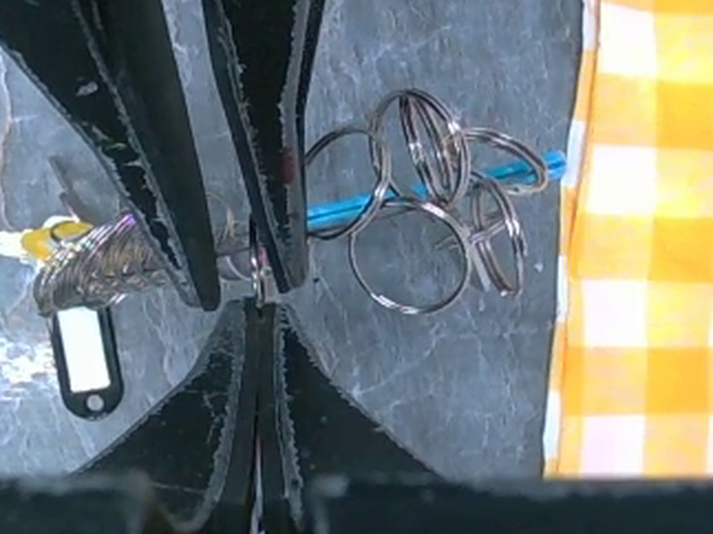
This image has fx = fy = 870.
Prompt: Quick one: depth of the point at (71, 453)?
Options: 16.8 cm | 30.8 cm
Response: 30.8 cm

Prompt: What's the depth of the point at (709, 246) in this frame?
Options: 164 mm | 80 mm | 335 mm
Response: 335 mm

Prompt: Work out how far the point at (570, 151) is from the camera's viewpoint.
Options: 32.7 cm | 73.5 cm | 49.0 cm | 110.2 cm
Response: 32.7 cm

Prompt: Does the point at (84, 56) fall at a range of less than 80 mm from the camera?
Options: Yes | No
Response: No

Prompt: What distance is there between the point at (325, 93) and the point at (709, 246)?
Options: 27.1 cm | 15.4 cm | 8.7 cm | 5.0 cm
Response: 15.4 cm

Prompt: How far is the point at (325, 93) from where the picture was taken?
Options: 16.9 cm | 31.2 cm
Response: 31.2 cm

